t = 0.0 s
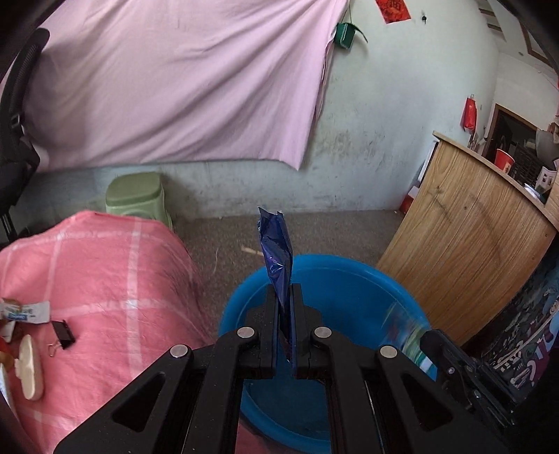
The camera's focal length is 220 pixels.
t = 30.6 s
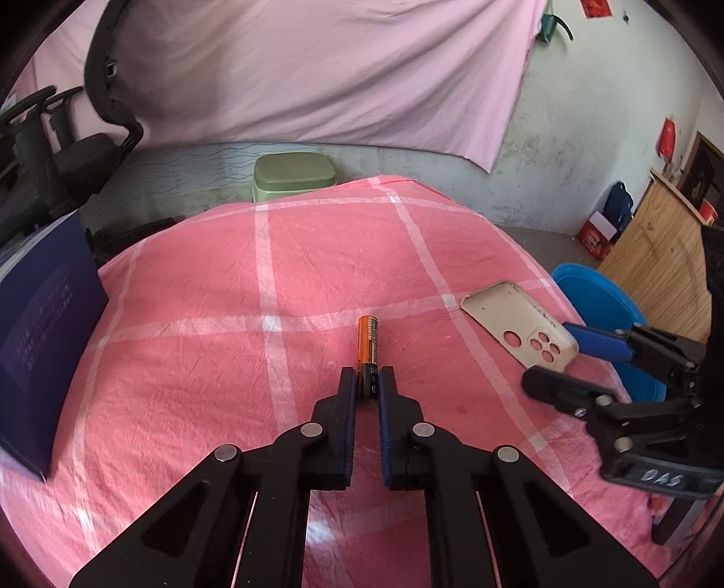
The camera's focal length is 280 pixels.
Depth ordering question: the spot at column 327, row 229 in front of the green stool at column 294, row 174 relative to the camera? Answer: yes
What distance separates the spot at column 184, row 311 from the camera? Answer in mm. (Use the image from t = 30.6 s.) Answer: The depth is 119mm.
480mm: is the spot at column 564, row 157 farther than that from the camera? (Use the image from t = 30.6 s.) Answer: yes
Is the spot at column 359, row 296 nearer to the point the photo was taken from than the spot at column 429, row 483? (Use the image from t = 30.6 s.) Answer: no
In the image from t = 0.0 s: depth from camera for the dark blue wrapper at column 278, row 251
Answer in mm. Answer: The camera is 118mm from the dark blue wrapper at column 278, row 251.
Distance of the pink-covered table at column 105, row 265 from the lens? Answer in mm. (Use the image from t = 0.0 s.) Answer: 153mm from the camera.
